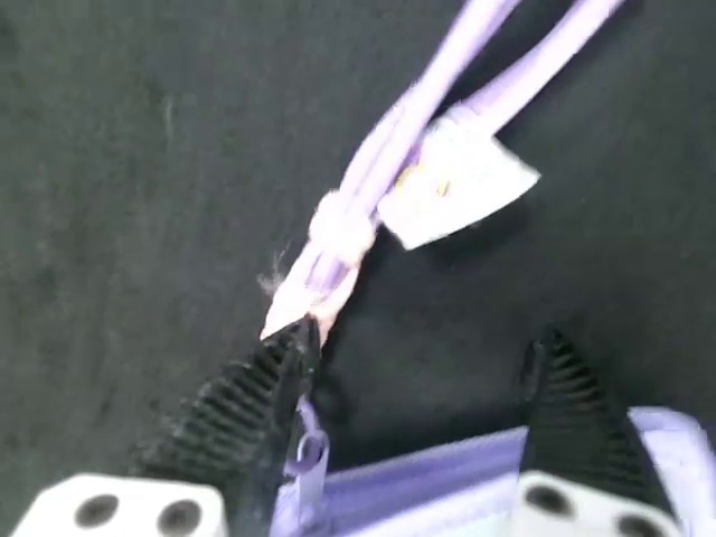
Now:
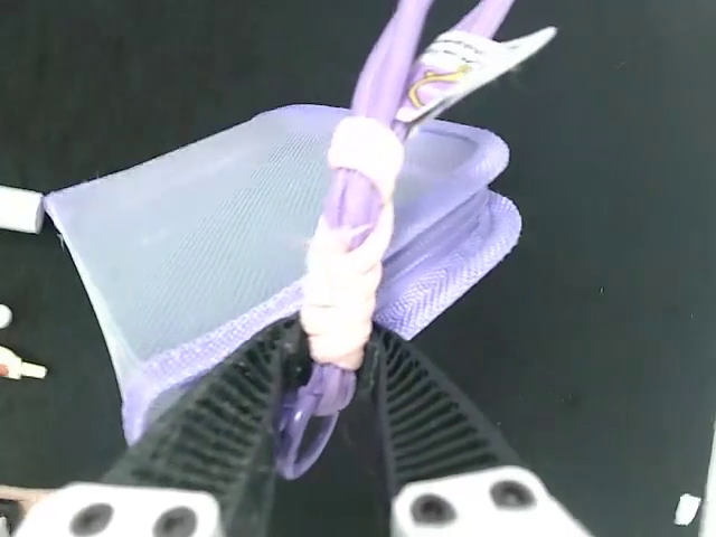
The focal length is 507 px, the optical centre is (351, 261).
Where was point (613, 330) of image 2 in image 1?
out of view
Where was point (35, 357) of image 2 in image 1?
out of view
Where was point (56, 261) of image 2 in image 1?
out of view
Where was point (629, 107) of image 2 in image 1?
out of view
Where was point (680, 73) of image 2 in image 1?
out of view
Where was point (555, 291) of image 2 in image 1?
out of view
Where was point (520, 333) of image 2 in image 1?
out of view
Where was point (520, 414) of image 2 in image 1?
out of view
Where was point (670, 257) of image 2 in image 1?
out of view
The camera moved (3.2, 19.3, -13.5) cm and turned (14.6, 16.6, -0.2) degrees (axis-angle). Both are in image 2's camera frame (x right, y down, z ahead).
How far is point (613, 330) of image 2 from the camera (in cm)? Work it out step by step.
Same point in image 1: out of view, so can't triangulate
Depth: about 33.1 cm
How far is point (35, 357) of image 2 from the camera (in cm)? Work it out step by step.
Same point in image 1: out of view, so can't triangulate
Depth: about 25.0 cm
